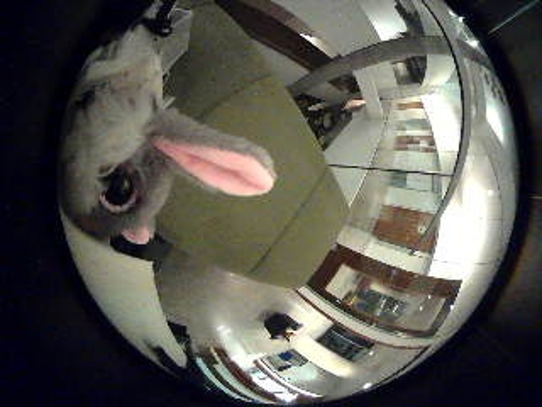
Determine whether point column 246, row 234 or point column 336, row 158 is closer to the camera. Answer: Between point column 246, row 234 and point column 336, row 158, the one more in the foreground is point column 246, row 234.
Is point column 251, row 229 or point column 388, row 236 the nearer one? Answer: Looking at point column 251, row 229 and point column 388, row 236, the camera sits closer to point column 251, row 229.
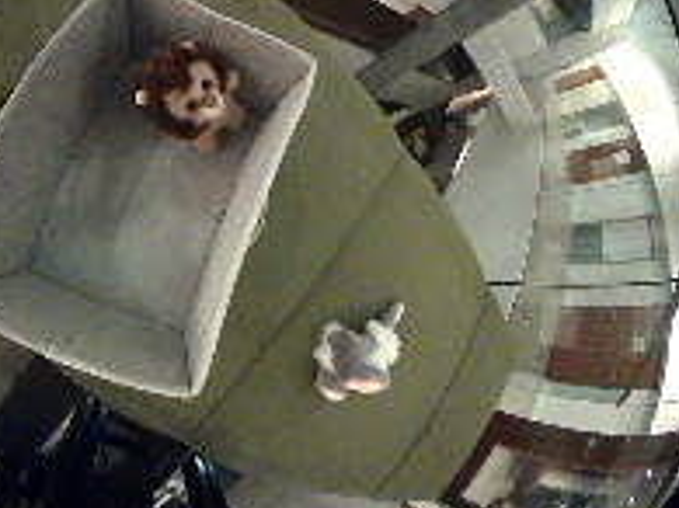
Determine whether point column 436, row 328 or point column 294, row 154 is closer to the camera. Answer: Between point column 436, row 328 and point column 294, row 154, the one more in the foreground is point column 294, row 154.
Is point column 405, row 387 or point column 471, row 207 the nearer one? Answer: Looking at point column 405, row 387 and point column 471, row 207, the camera sits closer to point column 405, row 387.
